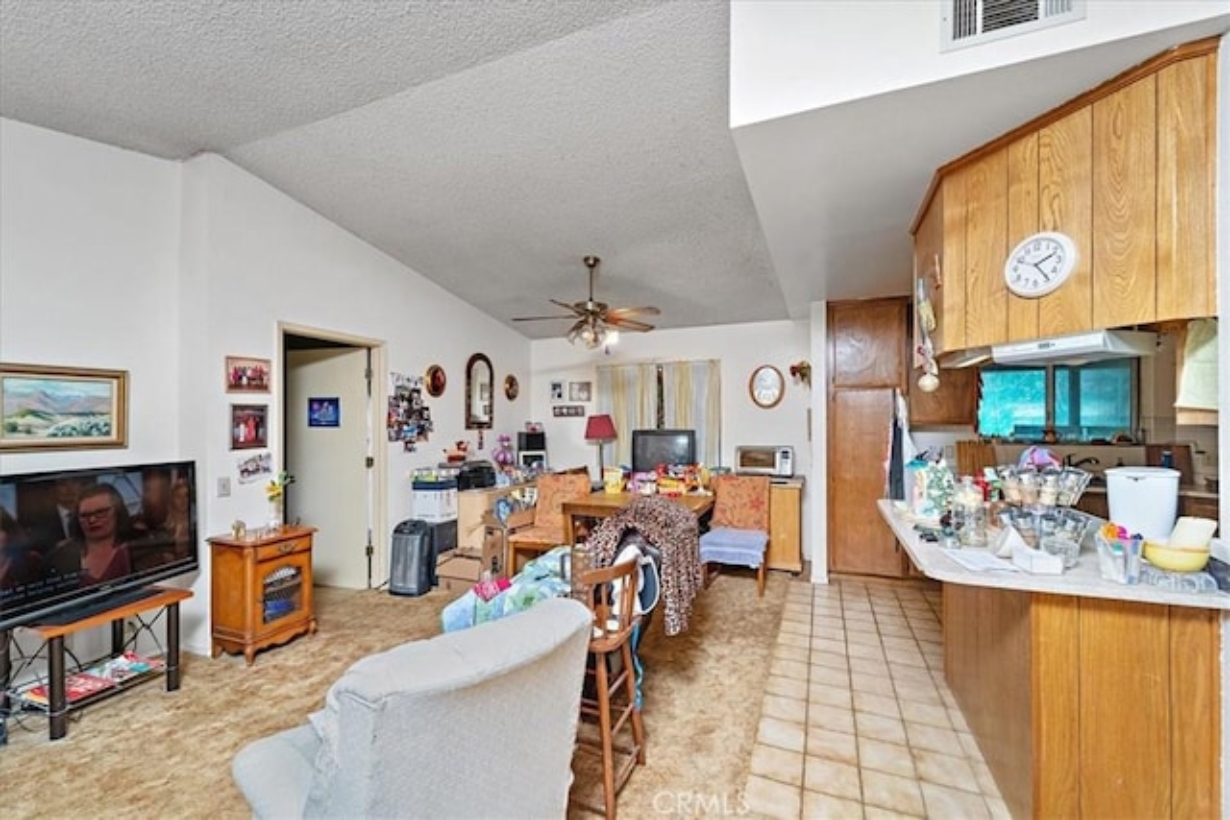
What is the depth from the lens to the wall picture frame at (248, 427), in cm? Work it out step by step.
Edges: (248, 404), (248, 449)
Physical size across the view: about 28.8 cm
Size in the image = 449 - 404 = 45 px
Focal length: about 530 px
Distance from the camera = focal length * physical size / size in the image = 530 * 28.8 / 45 = 339.2 cm
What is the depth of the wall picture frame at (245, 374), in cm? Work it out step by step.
Edges: (225, 374), (271, 374)
Physical size across the view: about 29.2 cm
Size in the image = 271 - 225 = 46 px
Distance from the camera = focal length * physical size / size in the image = 530 * 29.2 / 46 = 336.4 cm
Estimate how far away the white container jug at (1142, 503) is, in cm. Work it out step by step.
Edges: (1106, 503), (1178, 503)
Physical size across the view: about 21.0 cm
Size in the image = 1178 - 1106 = 72 px
Distance from the camera = focal length * physical size / size in the image = 530 * 21.0 / 72 = 154.6 cm
